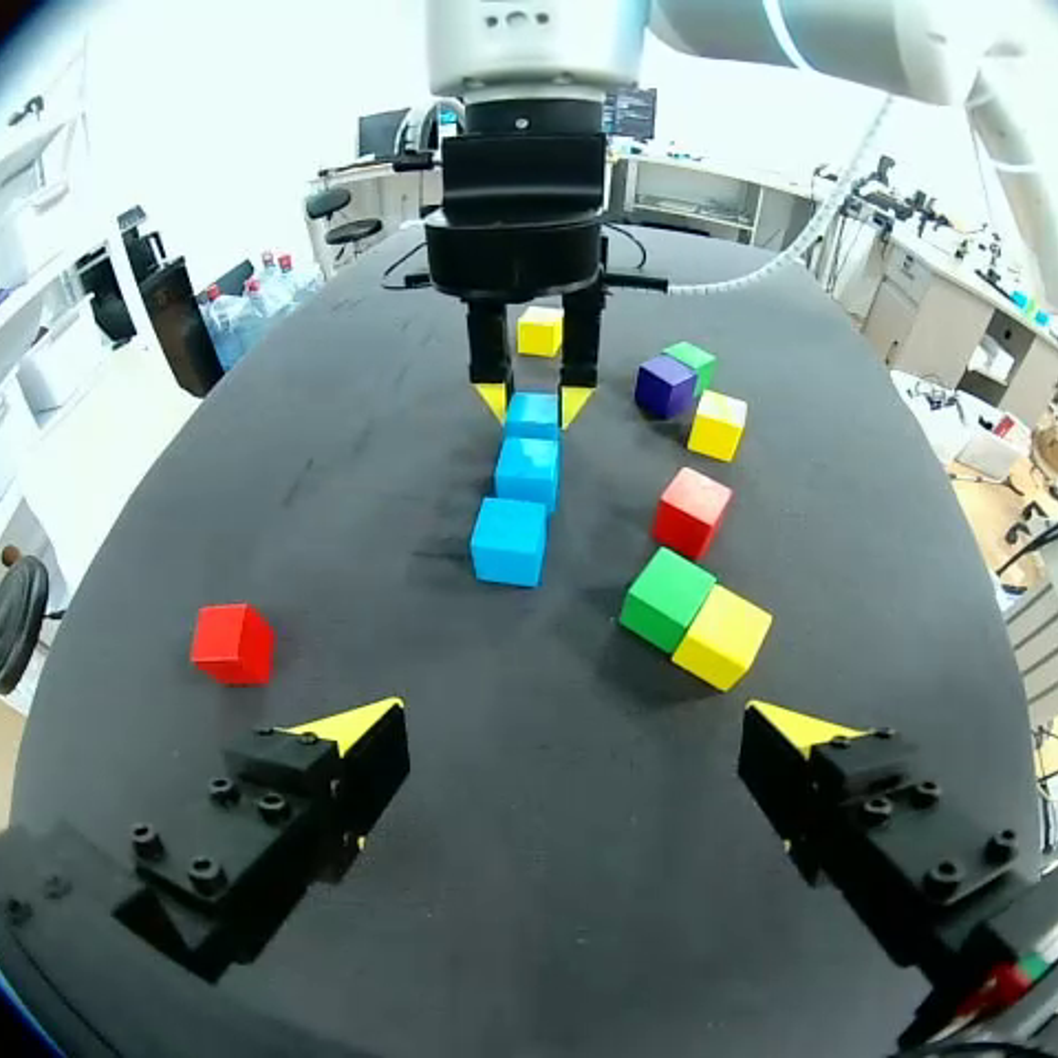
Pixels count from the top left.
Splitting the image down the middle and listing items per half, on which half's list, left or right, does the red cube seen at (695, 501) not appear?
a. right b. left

b

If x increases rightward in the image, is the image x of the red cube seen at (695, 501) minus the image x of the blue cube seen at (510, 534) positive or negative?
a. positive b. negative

a

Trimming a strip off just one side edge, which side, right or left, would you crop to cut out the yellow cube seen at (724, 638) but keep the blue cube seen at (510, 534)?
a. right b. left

a

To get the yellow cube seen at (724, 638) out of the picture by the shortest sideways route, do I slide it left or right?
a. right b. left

a

